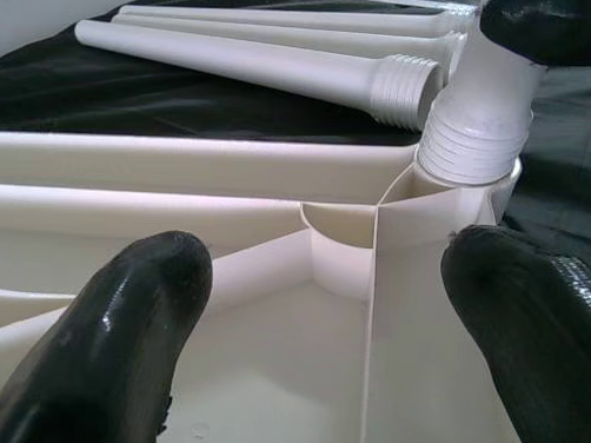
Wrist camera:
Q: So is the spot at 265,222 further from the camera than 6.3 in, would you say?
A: Yes.
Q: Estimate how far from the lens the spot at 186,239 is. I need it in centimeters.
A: The spot at 186,239 sits about 9.5 cm away.
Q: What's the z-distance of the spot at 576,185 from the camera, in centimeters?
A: Roughly 30.2 cm.
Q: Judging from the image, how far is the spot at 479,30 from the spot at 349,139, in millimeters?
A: Best guess: 132 mm.
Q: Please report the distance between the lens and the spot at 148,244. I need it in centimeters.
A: It's about 8.8 cm away.
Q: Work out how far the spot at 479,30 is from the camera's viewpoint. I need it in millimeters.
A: About 207 mm from the camera.
